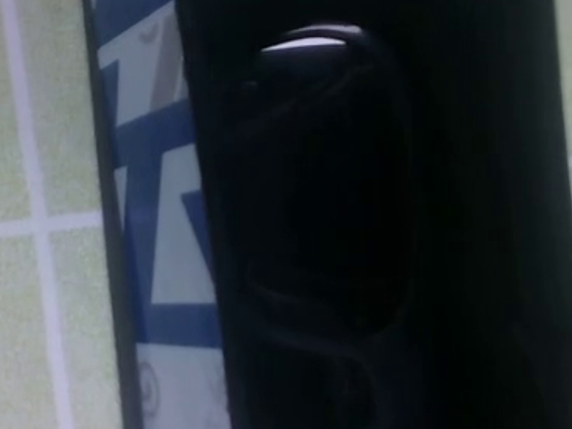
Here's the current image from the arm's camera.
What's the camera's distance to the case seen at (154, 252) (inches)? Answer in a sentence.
Seen from the camera, the case seen at (154, 252) lies at a depth of 6.1 inches.

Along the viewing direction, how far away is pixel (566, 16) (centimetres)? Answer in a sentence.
The estimated depth of pixel (566, 16) from the camera is 24.3 centimetres.

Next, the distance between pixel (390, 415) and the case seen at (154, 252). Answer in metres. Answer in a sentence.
Taking depth into account, pixel (390, 415) and the case seen at (154, 252) are 0.051 metres apart.

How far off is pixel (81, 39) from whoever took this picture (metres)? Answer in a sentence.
Pixel (81, 39) lies at roughly 0.177 metres from the camera.

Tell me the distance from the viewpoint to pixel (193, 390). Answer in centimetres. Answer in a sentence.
From where the picture was taken, pixel (193, 390) is about 14.4 centimetres away.

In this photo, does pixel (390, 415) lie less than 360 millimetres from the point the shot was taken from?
yes

